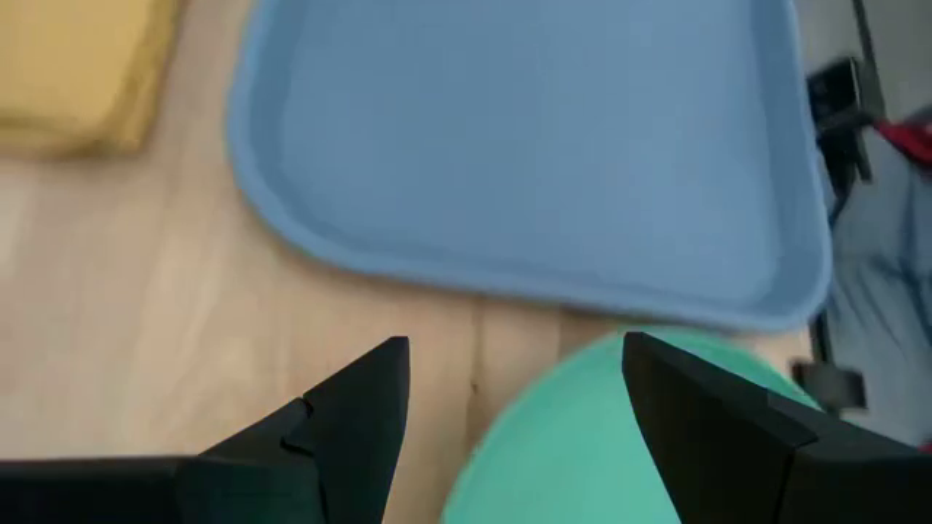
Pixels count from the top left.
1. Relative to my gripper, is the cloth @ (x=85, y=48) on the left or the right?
left
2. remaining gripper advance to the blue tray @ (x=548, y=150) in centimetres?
17.5 centimeters
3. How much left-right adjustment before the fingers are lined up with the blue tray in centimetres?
right by 3.3 centimeters
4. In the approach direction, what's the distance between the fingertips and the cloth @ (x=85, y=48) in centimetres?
11.2 centimeters
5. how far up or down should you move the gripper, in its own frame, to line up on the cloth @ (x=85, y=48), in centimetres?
up by 7.4 centimeters
